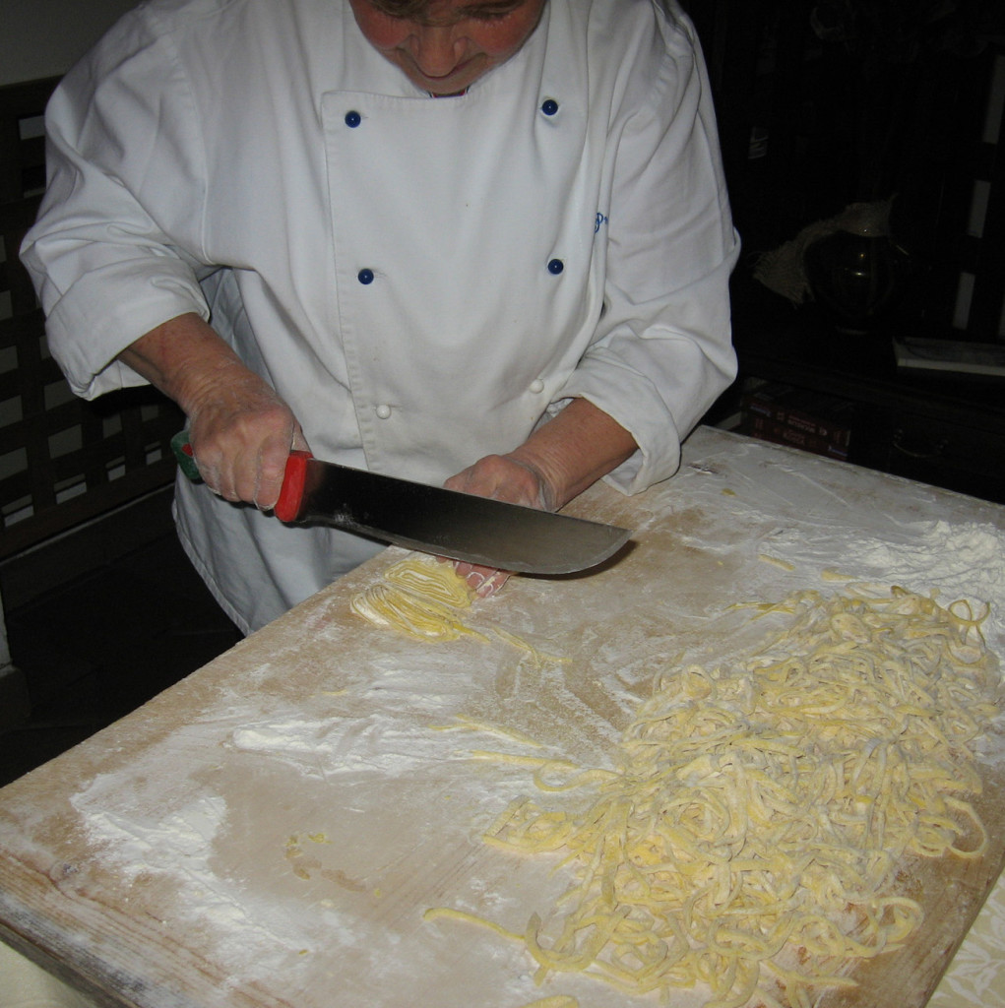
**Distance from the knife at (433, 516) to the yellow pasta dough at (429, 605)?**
about 0.08 meters

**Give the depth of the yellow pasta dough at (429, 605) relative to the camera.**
about 1.26 meters

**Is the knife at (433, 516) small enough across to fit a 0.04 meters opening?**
no

